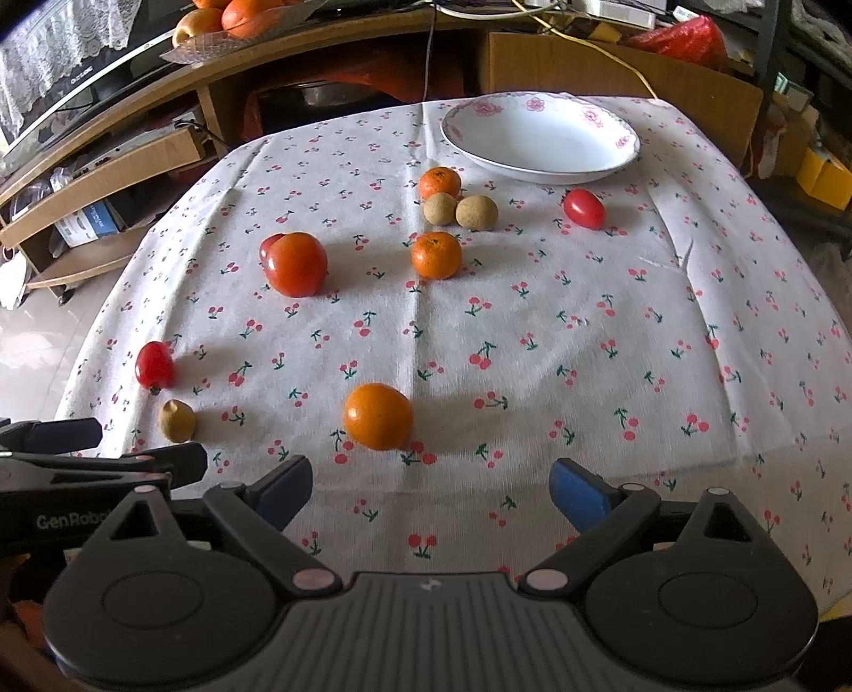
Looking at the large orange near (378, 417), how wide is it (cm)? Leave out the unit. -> 3.3
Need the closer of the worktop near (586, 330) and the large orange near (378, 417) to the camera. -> large orange
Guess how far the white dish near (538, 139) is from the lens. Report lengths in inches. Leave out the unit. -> 12.9
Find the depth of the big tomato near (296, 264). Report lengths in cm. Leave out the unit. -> 22.9
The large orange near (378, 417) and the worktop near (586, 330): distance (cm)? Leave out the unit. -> 12.8
